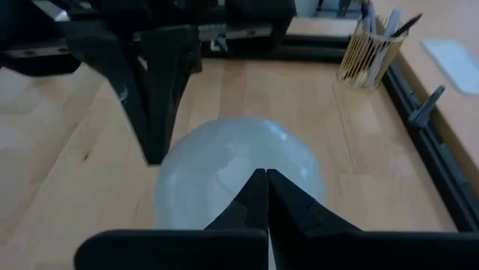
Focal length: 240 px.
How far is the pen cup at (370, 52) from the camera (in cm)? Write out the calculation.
Real size ≈ 7.7 cm
Edges: (349, 41), (390, 63)
Size in pixels = √((390 - 349)² + (63 - 41)²) = 47 px
Distance = focal length × real size / size in pixels = 240 × 7.7 / 47 = 39.3 cm
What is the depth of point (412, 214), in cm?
29.6
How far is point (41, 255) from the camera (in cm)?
25.7
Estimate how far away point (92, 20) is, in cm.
13.4
